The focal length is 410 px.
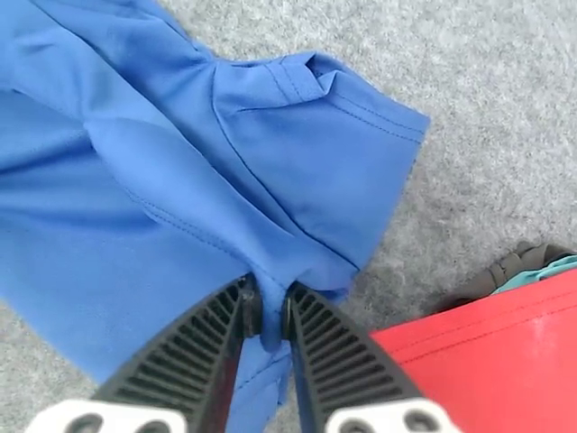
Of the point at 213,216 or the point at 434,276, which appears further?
the point at 434,276

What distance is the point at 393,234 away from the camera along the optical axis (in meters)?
0.238

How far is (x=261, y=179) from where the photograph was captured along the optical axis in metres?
0.196

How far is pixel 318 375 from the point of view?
0.297ft

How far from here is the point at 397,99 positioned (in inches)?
9.63

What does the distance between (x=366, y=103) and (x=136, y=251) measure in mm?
129

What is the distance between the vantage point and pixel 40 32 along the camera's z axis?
0.172 metres

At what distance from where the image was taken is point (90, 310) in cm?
17.5

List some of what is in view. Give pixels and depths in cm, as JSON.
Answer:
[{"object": "dark garment", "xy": [504, 270], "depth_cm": 24.0}]

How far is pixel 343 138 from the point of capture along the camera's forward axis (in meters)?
0.203

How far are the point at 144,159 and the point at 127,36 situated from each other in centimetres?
6.4

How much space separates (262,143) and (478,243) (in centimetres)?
14.7

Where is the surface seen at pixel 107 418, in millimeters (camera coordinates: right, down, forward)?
(-30, 35, 70)

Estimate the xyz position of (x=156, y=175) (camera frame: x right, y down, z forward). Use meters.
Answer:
(-0.049, -0.014, 0.157)

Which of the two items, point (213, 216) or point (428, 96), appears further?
point (428, 96)

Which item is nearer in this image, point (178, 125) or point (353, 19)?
point (178, 125)

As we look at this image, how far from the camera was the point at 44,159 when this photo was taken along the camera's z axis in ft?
0.561

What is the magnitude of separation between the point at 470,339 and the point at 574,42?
0.733 ft
